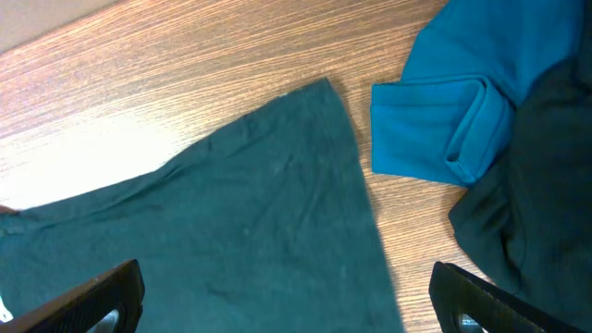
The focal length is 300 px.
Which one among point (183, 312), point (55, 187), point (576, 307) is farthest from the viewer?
point (55, 187)

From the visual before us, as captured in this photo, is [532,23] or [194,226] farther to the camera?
[194,226]

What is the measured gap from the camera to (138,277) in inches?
3.61

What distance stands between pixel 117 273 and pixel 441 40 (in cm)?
27.8

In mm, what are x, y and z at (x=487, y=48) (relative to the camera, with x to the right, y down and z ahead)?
(157, -94, 239)

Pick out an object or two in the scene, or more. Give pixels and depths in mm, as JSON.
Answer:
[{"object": "blue garment", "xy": [444, 111], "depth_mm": 251}]

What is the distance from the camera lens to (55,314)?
0.060 meters

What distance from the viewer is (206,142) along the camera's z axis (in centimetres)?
29.5

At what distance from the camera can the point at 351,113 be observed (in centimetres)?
27.4

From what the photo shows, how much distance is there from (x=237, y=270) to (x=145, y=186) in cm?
12.7

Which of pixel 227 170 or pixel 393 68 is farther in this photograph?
pixel 227 170

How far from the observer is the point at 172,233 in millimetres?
301

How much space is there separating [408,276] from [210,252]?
0.608ft

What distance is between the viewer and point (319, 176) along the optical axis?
0.908ft

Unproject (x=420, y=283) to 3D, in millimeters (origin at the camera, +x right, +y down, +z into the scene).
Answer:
(111, 103, 261)

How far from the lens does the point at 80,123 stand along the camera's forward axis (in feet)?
1.059

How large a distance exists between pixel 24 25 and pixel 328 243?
39.8 centimetres

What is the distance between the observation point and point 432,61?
253mm
